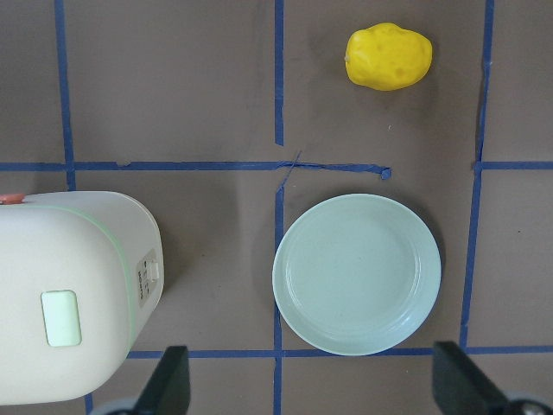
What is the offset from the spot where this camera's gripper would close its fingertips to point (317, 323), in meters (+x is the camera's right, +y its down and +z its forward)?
(0.033, 0.087, 0.334)

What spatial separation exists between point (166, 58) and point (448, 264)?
1.366 ft

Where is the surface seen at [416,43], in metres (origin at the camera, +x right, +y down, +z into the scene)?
(0.138, -0.164, 0.407)

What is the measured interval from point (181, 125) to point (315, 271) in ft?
0.769

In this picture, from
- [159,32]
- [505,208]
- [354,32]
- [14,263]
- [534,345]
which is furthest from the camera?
[534,345]

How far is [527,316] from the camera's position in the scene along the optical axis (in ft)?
1.678

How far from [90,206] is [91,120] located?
0.509ft

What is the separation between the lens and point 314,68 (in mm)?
454

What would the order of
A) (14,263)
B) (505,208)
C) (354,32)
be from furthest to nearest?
(505,208) → (354,32) → (14,263)

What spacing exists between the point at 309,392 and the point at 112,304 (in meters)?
0.314

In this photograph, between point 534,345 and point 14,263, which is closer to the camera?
point 14,263

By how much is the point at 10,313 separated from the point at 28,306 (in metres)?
0.015

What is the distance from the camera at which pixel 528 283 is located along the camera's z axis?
50.4 centimetres

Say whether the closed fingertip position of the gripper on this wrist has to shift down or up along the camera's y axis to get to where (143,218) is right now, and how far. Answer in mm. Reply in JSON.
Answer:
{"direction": "up", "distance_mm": 46}

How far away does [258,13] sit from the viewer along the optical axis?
44.2cm

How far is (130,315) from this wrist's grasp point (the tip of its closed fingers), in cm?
22.7

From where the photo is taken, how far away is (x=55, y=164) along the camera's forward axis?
0.465m

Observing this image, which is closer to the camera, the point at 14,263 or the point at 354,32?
the point at 14,263

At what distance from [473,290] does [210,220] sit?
340 mm

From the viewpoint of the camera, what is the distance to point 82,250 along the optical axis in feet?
0.994

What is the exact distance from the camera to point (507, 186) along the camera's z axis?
48.2cm

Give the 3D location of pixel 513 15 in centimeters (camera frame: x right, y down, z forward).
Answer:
(26.3, -21.4, 45.0)

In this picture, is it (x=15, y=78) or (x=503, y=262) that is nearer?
(x=15, y=78)

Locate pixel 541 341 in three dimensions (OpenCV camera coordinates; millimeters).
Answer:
(339, 179, 518)

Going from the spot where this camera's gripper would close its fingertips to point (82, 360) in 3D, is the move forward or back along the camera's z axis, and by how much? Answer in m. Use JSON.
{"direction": "forward", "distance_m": 0.153}

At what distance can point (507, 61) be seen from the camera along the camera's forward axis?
18.02 inches

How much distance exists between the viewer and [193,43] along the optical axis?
0.446 m
